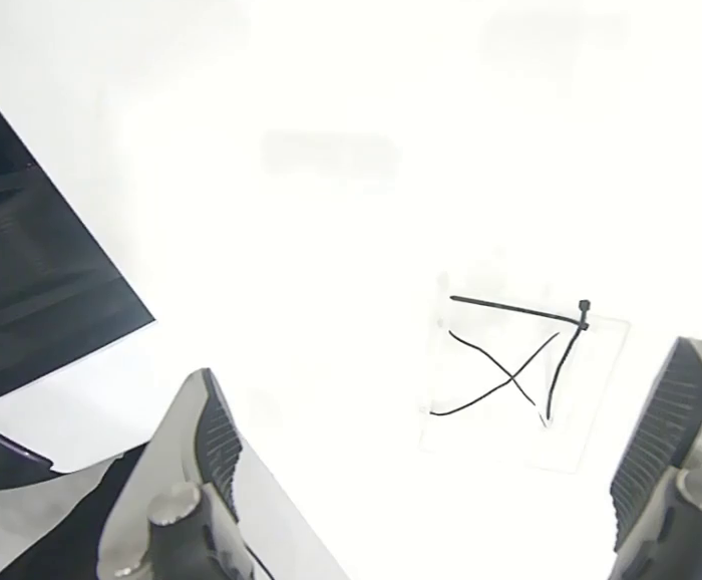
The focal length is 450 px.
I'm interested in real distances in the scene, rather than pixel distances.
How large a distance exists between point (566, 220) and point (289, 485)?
0.775ft

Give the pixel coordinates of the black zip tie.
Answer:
[564, 365]

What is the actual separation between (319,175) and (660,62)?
0.180m

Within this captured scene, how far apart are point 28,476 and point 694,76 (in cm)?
87.5

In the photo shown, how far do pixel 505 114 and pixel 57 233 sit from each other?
0.620 m

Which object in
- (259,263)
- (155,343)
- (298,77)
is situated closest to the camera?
(298,77)

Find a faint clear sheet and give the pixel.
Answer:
(590, 403)

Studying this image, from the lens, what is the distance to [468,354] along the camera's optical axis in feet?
0.839

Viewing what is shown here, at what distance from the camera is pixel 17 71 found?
25.7cm

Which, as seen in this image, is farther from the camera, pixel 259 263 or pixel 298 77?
pixel 259 263

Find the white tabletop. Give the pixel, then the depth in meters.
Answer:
(456,43), 0.223 meters

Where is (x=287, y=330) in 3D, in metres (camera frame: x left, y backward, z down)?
(0.033, -0.268, 0.026)

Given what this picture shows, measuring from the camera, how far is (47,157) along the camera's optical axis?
0.866ft

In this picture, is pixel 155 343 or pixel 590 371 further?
pixel 155 343

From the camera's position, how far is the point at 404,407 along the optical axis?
0.269 metres

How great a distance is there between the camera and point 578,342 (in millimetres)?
245

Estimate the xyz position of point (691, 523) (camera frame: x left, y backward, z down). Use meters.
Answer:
(-0.055, -0.059, 0.038)

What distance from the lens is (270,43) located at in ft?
0.777

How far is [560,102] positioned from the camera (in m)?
0.221

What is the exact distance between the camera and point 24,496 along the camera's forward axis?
1.124 meters
